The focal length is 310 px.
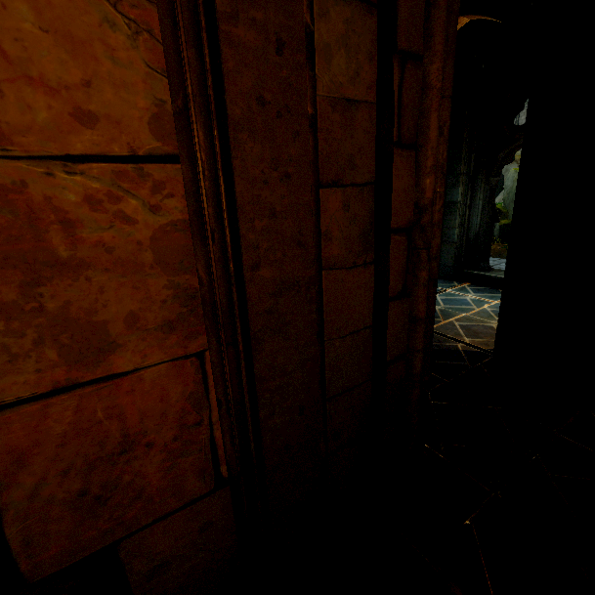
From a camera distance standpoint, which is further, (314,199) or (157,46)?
(314,199)

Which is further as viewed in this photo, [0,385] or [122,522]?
[122,522]

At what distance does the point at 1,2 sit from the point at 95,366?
1.01 meters

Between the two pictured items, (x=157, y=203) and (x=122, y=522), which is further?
(x=122, y=522)

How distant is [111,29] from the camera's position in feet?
2.84

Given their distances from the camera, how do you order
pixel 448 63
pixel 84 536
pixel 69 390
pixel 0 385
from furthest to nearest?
pixel 448 63 → pixel 84 536 → pixel 69 390 → pixel 0 385

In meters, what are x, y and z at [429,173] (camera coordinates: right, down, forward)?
(0.63, -0.60, 1.49)

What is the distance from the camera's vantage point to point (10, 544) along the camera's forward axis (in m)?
1.05

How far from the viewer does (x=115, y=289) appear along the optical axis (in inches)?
40.5

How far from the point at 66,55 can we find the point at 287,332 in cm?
110

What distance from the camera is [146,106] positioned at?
3.13ft

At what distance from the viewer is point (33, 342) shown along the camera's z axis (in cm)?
95

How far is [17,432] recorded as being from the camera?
0.98 m

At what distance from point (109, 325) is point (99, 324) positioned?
0.03 m

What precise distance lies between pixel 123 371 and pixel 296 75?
46.9 inches

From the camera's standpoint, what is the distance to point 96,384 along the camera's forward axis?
3.51 ft

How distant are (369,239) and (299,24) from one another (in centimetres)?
90

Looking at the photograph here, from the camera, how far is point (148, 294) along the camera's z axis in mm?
1087

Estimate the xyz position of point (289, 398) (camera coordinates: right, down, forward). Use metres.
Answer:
(-0.03, 0.44, 1.38)

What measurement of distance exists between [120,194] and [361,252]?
1.06 metres

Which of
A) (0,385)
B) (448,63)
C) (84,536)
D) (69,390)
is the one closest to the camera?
(0,385)

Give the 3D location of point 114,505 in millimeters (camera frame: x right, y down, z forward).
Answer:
(-699, 793, 1205)

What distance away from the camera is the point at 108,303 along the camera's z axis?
1029 millimetres
